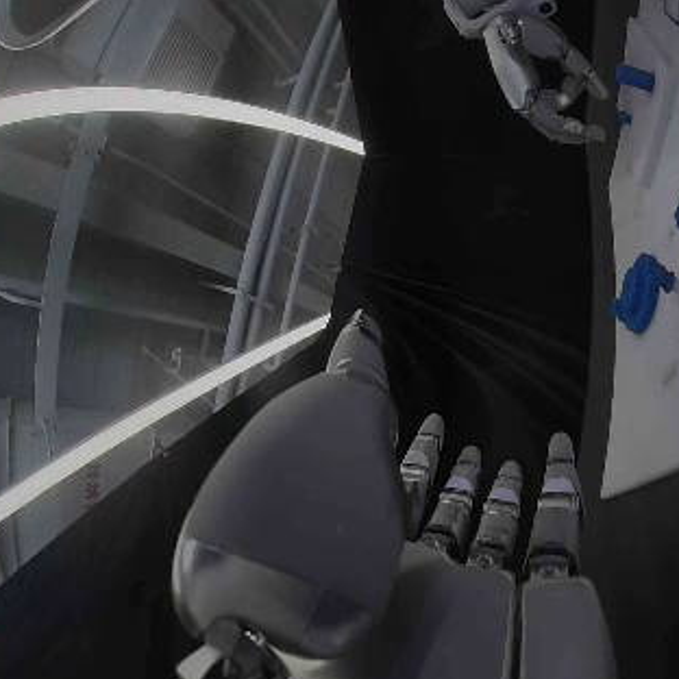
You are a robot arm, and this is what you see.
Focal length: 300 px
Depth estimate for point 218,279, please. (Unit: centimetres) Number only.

240

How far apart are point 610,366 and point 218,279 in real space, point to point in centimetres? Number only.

257

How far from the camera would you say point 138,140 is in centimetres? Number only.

161

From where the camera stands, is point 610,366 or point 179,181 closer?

point 610,366

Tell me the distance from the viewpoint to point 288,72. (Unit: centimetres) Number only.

239

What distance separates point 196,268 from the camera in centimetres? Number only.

221

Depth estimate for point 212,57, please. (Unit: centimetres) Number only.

186

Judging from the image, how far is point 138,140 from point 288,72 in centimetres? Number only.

149

